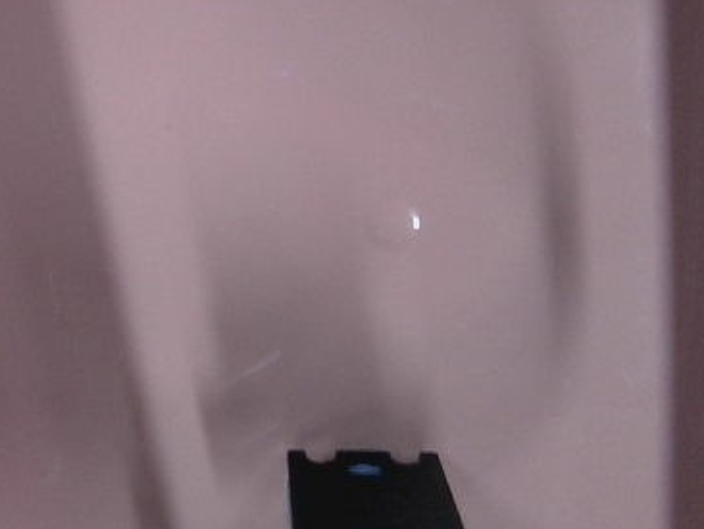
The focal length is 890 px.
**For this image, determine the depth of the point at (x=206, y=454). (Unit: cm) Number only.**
16.9

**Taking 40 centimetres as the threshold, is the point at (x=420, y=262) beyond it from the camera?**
Nope.

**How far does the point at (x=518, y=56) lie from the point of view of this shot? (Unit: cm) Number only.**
15.2

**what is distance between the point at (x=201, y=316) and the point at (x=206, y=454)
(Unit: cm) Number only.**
2.8

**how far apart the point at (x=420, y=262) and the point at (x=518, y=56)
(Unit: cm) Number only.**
3.9

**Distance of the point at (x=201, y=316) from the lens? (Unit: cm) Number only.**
16.0

